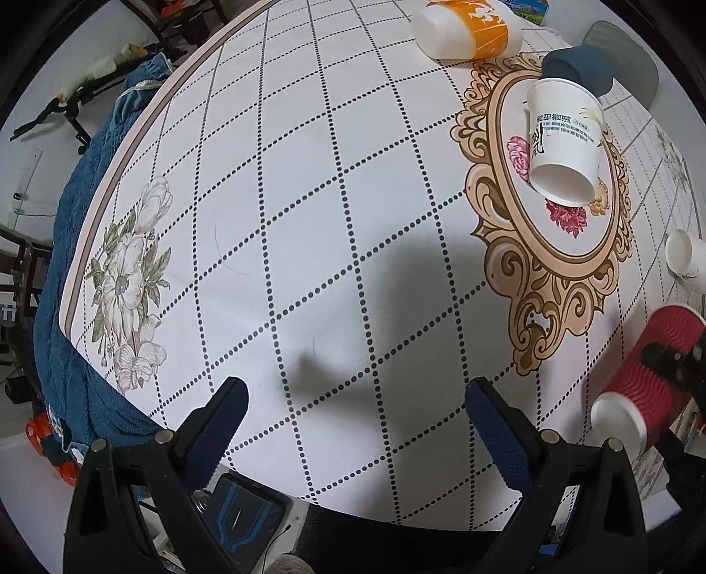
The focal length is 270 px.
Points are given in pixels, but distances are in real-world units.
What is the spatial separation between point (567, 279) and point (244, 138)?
0.278m

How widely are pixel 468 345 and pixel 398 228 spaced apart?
0.088 metres

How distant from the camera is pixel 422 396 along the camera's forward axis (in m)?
0.160

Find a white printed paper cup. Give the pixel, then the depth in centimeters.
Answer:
(563, 146), 11.8 centimeters

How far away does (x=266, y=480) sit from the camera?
0.519 ft

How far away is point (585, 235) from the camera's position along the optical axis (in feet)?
0.535

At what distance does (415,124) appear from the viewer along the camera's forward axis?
0.173 metres

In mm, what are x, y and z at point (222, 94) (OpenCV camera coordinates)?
(-131, -201, 182)

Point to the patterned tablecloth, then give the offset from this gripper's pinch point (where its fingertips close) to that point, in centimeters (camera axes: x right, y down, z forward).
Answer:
(308, 220), offset (-3.1, -8.7, 3.9)

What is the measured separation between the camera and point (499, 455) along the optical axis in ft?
0.248

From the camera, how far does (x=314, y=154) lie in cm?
17.3

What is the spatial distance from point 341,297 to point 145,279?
16.4 cm

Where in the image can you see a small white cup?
(686, 261)

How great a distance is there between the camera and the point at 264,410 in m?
0.162

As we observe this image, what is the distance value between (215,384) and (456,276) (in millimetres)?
178

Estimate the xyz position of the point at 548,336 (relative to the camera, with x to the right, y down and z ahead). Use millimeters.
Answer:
(140, 26, 160)

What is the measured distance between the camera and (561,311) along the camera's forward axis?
0.161 metres
